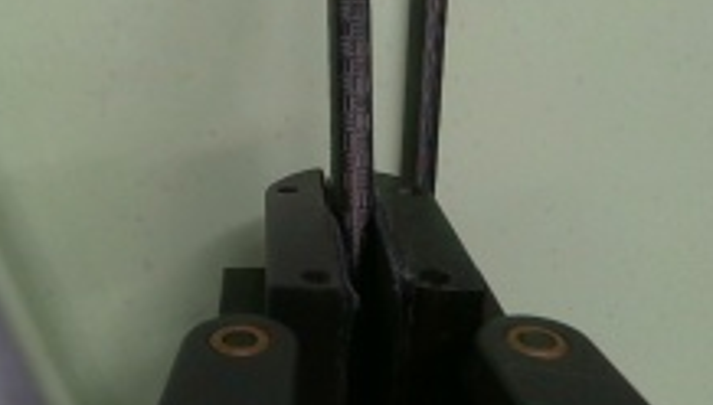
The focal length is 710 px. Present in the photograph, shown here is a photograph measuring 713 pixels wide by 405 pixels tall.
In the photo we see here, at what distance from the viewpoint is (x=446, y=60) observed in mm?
130

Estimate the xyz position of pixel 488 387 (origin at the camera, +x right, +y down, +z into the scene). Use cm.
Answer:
(1.3, 1.8, 7.2)

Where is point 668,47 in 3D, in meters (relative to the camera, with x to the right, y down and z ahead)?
(0.065, -0.033, 0.160)

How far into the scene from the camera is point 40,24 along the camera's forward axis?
0.095 m

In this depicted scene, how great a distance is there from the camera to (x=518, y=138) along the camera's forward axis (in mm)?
136

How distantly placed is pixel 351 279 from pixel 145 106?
0.040m

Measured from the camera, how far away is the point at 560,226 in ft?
0.453

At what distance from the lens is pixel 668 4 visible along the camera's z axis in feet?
0.531

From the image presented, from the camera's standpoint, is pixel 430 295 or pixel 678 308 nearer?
pixel 430 295

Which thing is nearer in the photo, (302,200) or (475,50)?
(302,200)

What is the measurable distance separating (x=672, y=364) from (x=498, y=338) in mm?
87

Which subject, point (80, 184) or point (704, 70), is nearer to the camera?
point (80, 184)

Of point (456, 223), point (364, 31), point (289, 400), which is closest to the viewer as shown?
point (289, 400)

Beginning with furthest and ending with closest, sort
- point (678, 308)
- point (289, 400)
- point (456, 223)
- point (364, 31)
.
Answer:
point (678, 308)
point (456, 223)
point (364, 31)
point (289, 400)

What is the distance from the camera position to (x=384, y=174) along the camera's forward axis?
10.9 cm

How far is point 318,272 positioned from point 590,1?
99 mm

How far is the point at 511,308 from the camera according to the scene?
0.426ft

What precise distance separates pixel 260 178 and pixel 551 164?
0.061 m

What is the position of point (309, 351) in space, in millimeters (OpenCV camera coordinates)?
(-5, 16, 78)

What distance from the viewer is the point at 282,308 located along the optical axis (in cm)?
7.7

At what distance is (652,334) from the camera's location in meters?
0.146

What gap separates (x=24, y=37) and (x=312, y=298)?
56 mm

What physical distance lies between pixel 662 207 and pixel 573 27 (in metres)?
0.041
